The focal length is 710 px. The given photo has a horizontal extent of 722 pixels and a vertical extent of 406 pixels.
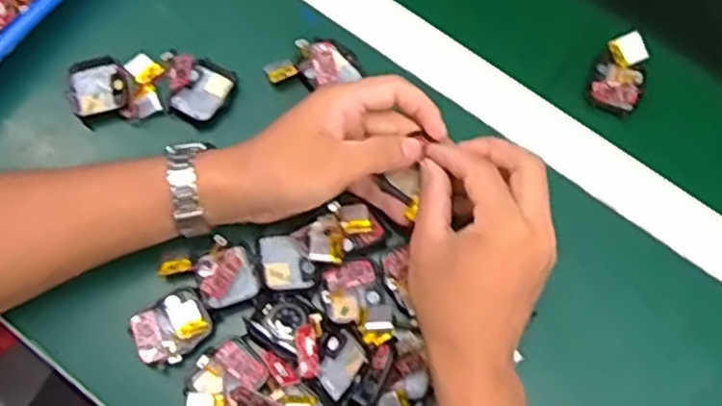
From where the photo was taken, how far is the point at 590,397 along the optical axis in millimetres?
459

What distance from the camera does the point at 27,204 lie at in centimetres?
39.4

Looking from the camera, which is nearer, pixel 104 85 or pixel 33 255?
pixel 33 255

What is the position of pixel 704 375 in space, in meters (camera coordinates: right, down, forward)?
(0.214, 0.108, 0.444)

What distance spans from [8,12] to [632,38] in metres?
0.431

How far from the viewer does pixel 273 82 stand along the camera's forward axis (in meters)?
0.492

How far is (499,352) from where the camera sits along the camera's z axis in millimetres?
380

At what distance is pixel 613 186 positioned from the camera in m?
0.479

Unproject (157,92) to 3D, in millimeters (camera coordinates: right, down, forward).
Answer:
(-138, -75, 485)

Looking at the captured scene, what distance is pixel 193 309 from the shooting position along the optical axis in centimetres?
43.6

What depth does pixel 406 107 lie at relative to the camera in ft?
1.407

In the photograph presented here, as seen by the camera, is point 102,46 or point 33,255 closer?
point 33,255

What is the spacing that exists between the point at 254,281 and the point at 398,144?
12.4 centimetres

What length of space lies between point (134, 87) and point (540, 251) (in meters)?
0.287

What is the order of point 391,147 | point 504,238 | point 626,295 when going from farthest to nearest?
point 626,295 → point 391,147 → point 504,238

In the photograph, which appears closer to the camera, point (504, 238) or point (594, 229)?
point (504, 238)

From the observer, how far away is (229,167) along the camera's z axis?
413 mm

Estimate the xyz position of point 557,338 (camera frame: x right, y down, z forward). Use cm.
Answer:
(13.2, 9.1, 47.7)

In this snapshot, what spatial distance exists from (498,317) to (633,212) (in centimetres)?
15.6

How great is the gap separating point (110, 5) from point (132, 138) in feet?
0.345

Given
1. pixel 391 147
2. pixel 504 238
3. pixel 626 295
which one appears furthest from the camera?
pixel 626 295

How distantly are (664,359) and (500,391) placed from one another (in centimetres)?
14.3

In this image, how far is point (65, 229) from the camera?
15.93 inches
